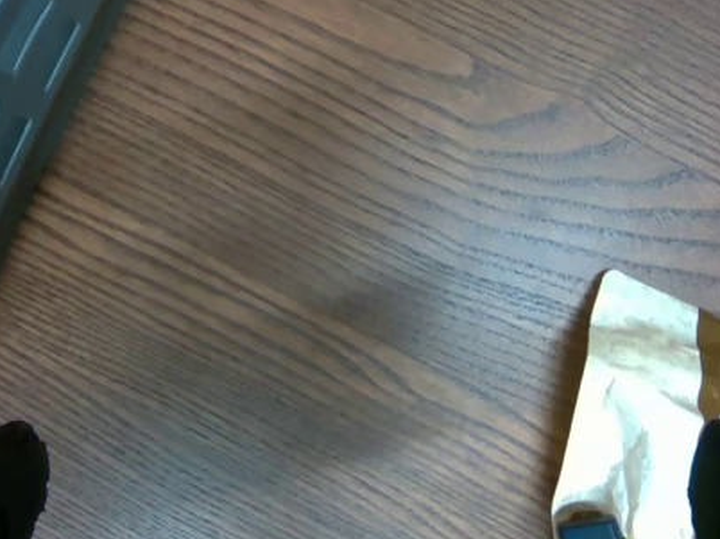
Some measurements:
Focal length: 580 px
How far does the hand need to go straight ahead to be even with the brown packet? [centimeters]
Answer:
For the fingertips to be even with the brown packet, the arm must advance 10.8 cm.
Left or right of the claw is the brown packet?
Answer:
To reach the brown packet, the hand has to go right.
